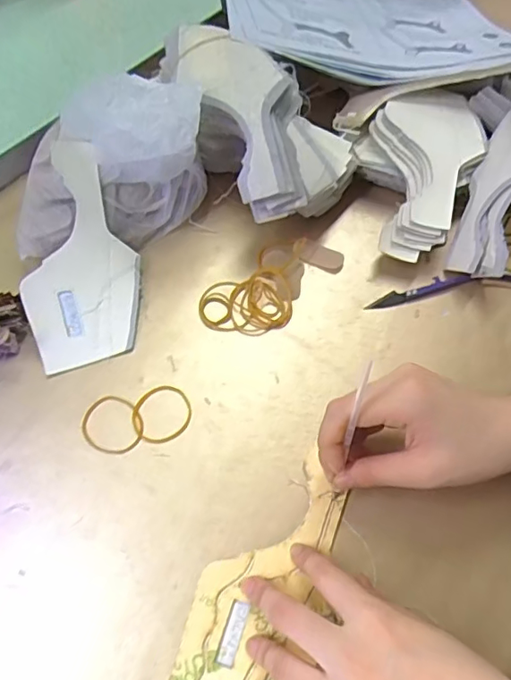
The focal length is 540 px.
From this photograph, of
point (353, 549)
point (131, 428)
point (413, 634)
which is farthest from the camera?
point (131, 428)

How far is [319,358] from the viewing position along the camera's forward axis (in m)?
0.407

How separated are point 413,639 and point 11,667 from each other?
227 mm

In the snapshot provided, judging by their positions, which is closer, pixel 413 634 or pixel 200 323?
pixel 413 634

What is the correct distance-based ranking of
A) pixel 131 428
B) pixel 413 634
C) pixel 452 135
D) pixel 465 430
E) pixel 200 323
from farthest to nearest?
pixel 452 135, pixel 200 323, pixel 131 428, pixel 465 430, pixel 413 634

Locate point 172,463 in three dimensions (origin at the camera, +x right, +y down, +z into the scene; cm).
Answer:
(-5.6, 8.4, 36.8)

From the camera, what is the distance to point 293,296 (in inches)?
16.85

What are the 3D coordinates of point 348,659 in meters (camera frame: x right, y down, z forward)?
(0.044, 0.150, 0.253)

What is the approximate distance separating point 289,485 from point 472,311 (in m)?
0.200

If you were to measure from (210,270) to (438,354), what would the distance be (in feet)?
0.621

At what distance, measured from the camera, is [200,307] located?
42.4 cm

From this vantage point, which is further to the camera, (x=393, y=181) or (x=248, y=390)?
(x=393, y=181)

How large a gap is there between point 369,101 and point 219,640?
0.432 metres

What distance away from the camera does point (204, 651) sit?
1.026 ft

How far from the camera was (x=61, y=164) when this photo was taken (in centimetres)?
40.5

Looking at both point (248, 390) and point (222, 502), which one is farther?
point (248, 390)

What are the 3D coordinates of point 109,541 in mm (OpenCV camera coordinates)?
(-92, 127, 343)

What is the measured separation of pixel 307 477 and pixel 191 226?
0.751ft

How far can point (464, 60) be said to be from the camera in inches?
19.52

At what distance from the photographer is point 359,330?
0.416m

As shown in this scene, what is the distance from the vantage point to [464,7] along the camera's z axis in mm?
602

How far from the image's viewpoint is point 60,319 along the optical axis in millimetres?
404

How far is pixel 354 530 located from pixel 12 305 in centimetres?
28.5
